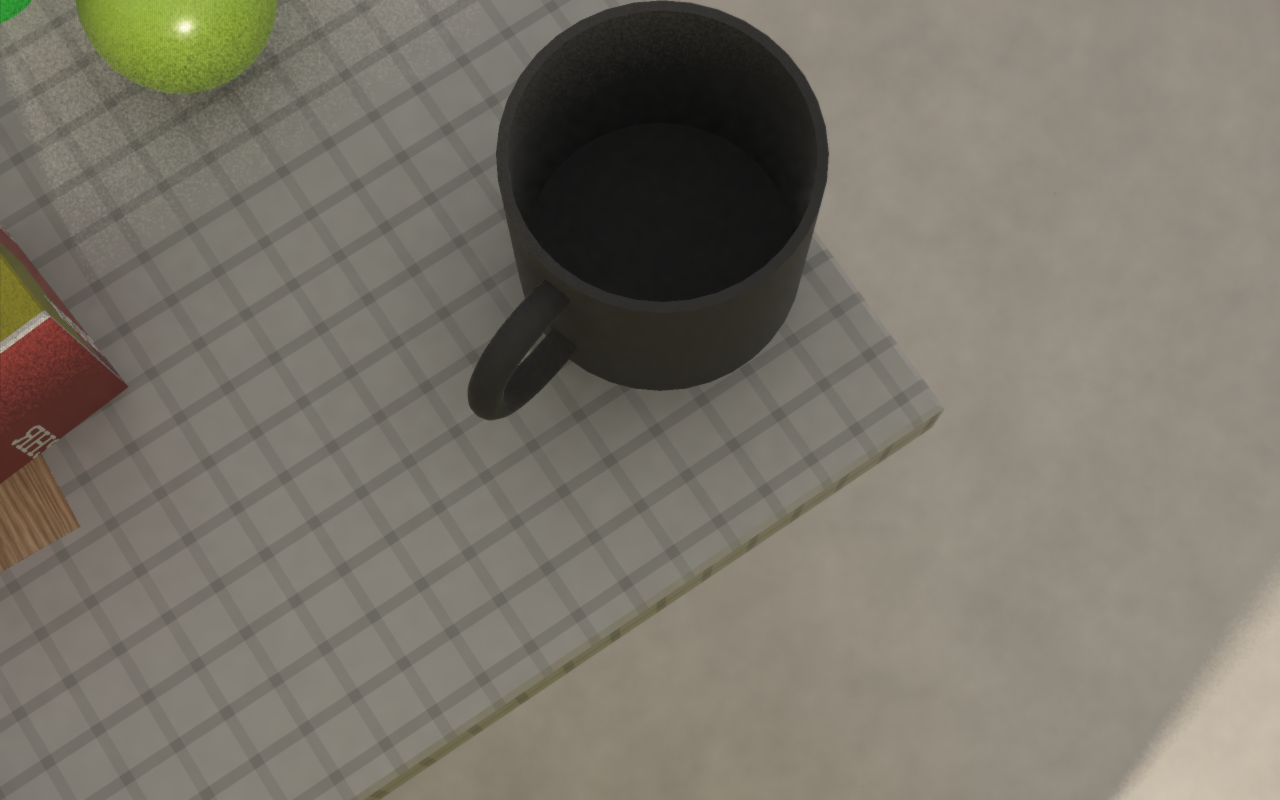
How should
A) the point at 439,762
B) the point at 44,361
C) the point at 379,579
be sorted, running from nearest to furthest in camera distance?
the point at 44,361, the point at 379,579, the point at 439,762

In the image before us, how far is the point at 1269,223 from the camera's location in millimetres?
1327

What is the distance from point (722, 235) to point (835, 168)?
790 mm

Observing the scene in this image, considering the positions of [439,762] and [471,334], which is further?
[439,762]

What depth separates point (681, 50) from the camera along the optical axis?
52.1cm

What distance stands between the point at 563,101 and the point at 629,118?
43mm

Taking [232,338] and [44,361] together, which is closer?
[44,361]

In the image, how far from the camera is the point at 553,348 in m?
0.535

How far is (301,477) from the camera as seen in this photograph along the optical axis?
55.2 centimetres

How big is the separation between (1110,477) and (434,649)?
33.04 inches

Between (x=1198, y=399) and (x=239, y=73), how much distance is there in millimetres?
902

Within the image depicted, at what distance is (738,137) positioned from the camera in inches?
22.24

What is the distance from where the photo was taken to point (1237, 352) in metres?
1.304

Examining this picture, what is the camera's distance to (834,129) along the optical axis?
1345mm

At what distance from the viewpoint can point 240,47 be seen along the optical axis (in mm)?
549

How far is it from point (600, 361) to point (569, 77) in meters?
0.083

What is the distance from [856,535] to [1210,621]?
0.249 m

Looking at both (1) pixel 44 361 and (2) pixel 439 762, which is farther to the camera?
(2) pixel 439 762

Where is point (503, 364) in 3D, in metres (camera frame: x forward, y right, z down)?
(0.489, -0.036, -0.009)

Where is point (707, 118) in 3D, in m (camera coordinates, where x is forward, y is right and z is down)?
(0.564, 0.021, -0.087)

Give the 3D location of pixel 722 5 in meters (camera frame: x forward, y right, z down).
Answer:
(1.369, 0.062, -0.295)

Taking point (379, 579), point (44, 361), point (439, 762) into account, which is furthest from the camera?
point (439, 762)

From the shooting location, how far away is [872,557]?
126.9 centimetres
